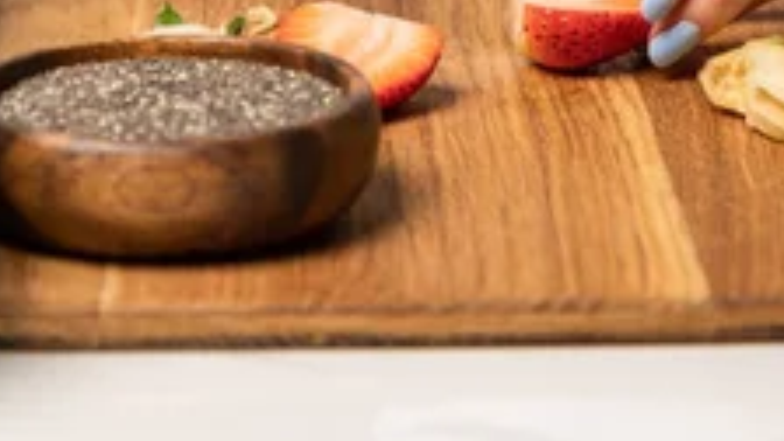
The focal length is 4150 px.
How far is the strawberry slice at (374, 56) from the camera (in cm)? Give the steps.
Endpoints: (292, 8), (419, 92)
Physical size ≈ 5.0 cm
Size in pixels = √((419 − 292)² + (92 − 8)²) = 152 px
Distance from the camera = focal length × physical size ÷ size in pixels = 4150 × 5.0 ÷ 152 = 136.5 cm
